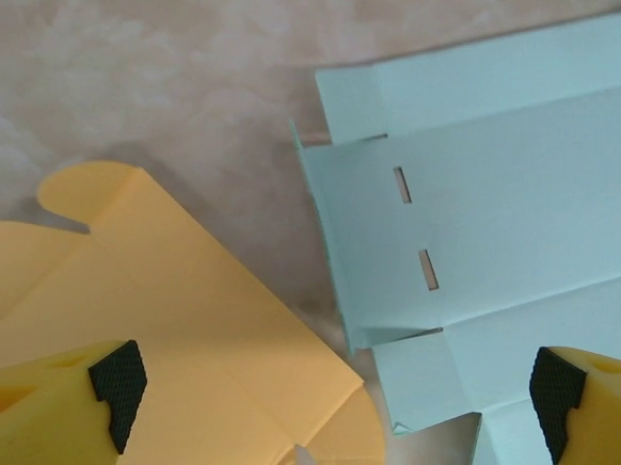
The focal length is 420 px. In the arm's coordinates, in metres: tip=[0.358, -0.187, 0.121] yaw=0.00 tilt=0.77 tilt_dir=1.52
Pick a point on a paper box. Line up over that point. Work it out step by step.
Paper box: pixel (245, 385)
Where the gripper would land: (325, 357)
Error right in the picture ≈ -0.034 m
Error up in the picture ≈ -0.012 m
Picture right, in the arm's axes = (cos(yaw), sin(yaw)) = (cos(0.00), sin(0.00)) = (1.000, 0.000)
Picture up, in the arm's axes = (-sin(yaw), cos(yaw)) = (0.000, 1.000)
Move = error right × picture right + error up × picture up = -0.034 × (1.000, 0.000) + (-0.012) × (0.000, 1.000) = (-0.034, -0.012) m
Goal = tip + move = (0.358, -0.187) + (-0.034, -0.012) = (0.324, -0.199) m
Length of the move = √((-0.034)² + (-0.012)²) = 0.036 m
Lined up already (within 0.02 m)? 0.036 ≥ 0.02, so no
